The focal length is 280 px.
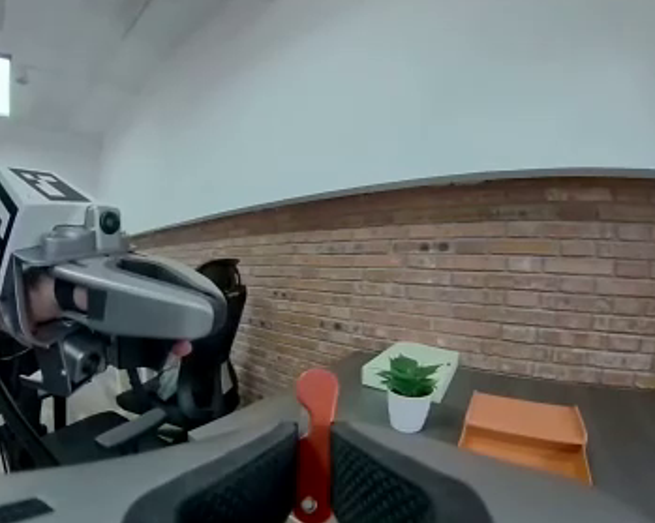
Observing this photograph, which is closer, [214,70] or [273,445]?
[273,445]

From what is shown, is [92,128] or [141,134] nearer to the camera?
[141,134]

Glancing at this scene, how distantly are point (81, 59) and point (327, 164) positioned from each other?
3163mm

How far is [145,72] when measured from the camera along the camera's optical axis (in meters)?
2.441

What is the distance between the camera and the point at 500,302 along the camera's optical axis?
3.048ft

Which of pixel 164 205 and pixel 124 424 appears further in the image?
pixel 164 205

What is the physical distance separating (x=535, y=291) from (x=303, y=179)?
1.028 meters

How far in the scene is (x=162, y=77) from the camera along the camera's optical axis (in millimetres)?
2230

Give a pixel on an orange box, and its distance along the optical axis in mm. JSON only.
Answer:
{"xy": [526, 430], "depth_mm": 457}

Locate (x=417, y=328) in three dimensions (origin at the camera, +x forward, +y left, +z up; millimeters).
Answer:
(1099, -364, -268)

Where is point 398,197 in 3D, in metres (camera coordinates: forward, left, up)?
(1.152, -0.295, 0.264)

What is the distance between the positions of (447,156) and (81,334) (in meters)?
1.036

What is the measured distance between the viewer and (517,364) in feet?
2.889

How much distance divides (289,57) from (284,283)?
120.8cm

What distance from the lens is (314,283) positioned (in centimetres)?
139.4

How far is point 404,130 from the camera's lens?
99.2cm

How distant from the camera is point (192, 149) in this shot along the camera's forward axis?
182.8cm

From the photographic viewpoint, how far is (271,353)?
1558mm
